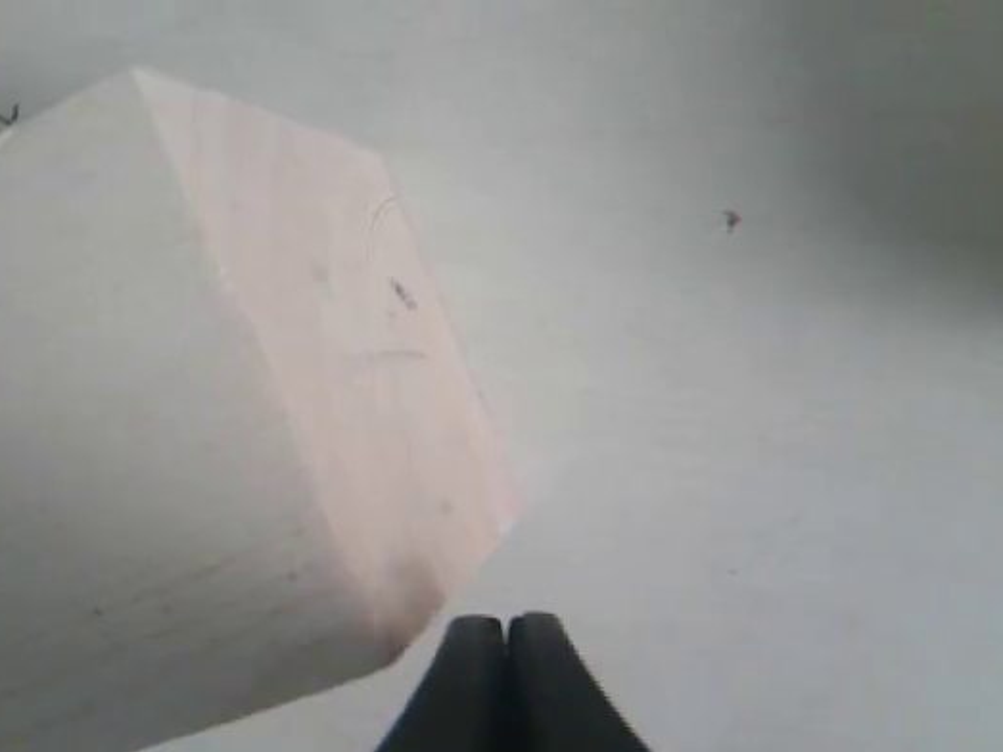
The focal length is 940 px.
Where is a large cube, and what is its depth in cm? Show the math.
Position in the image: (196, 470)
Opposite edges: (33, 120), (231, 715)
Span in the image = sqrt((231 - 33)^2 + (715 - 120)^2) = 627 px
Real span ≈ 6.9 cm
Distance from the camera = focal length * real span / span in the image = 940 * 6.9 / 627 = 10.3 cm
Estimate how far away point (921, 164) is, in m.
0.163
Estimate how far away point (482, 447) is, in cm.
18.4
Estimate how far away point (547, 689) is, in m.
0.095
